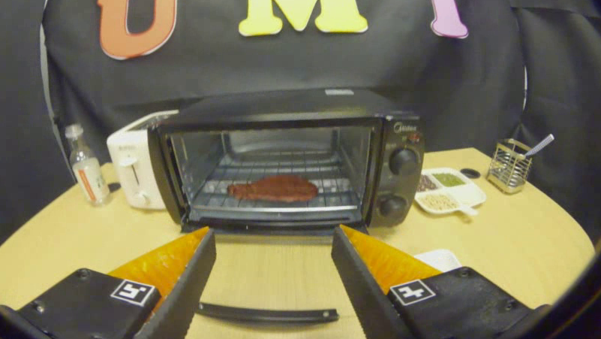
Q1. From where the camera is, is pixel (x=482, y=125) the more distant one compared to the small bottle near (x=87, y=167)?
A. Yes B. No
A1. A

